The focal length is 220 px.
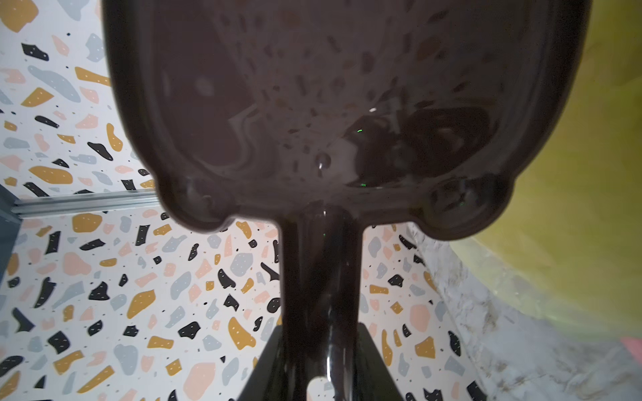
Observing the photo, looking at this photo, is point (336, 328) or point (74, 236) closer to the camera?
point (336, 328)

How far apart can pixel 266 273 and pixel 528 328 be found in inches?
19.95

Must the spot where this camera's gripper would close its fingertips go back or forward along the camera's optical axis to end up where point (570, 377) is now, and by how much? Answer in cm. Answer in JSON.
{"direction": "forward", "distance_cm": 20.7}

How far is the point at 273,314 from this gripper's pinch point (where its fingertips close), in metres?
0.47

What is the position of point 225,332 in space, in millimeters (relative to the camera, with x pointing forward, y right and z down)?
(497, -202, 247)

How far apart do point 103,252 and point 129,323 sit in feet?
0.60

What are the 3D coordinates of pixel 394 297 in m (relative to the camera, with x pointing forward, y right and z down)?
(0.576, 0.196, 0.203)

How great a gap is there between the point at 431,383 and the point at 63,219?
3.092ft

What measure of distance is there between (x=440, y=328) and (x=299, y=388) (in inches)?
24.06

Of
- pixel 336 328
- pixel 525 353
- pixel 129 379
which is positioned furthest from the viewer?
pixel 129 379

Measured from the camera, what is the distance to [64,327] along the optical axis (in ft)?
1.52

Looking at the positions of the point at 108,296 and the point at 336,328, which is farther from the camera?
the point at 108,296

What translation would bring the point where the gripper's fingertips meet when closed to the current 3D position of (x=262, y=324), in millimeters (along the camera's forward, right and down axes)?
(418, -121, 187)

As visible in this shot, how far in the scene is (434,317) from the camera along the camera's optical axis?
0.56m

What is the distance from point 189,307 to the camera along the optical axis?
1.680 ft

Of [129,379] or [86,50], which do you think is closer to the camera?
[86,50]

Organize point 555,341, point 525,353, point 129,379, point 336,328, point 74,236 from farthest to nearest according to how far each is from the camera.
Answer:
point 74,236, point 129,379, point 525,353, point 555,341, point 336,328

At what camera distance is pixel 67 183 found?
0.53 meters

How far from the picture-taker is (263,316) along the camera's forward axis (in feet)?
1.71

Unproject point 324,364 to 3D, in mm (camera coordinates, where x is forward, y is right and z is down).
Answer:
(77, 3, 48)

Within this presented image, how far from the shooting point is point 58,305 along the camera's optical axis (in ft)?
1.57

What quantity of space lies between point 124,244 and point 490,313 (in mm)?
805

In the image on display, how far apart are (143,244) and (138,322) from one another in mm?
173

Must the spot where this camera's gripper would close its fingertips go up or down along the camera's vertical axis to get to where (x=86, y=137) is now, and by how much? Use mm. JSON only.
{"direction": "up", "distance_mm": 195}

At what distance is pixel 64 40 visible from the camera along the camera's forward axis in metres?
0.35

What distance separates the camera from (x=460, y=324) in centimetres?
47.1

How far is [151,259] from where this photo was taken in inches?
21.58
